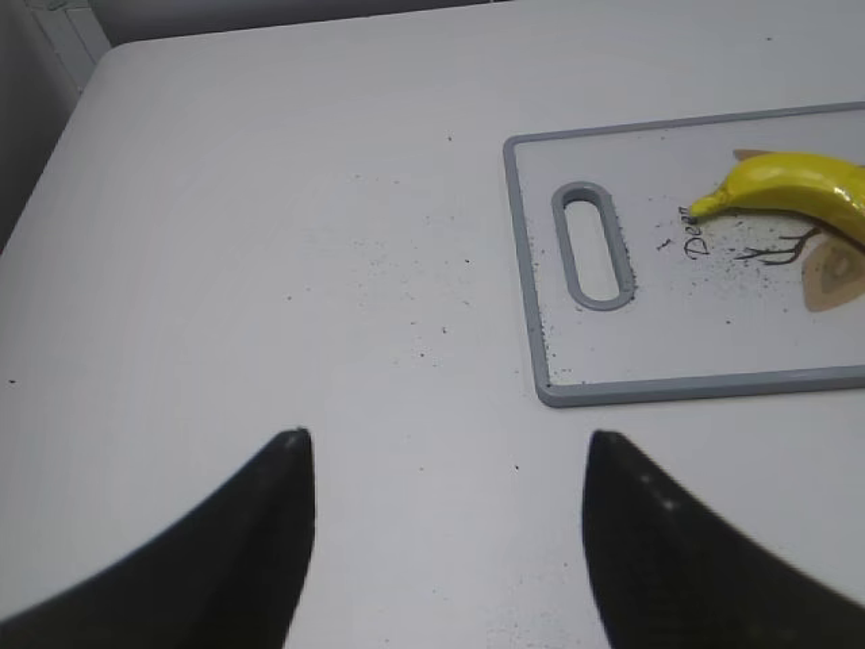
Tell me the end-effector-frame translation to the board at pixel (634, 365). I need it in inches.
Right 4.2 inches; down 3.5 inches; forward 9.3 inches
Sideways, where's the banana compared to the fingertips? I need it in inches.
Right 8.4 inches
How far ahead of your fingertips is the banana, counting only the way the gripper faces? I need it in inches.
12.2 inches
